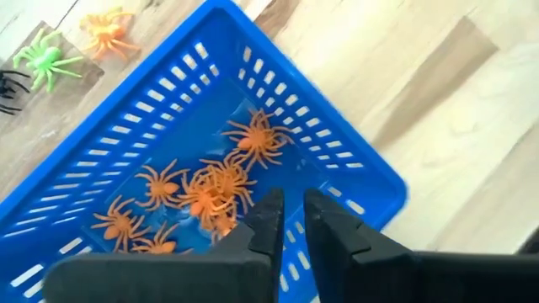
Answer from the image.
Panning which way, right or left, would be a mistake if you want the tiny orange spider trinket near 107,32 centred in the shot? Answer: Right
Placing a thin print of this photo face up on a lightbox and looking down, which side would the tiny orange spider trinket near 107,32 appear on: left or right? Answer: Left
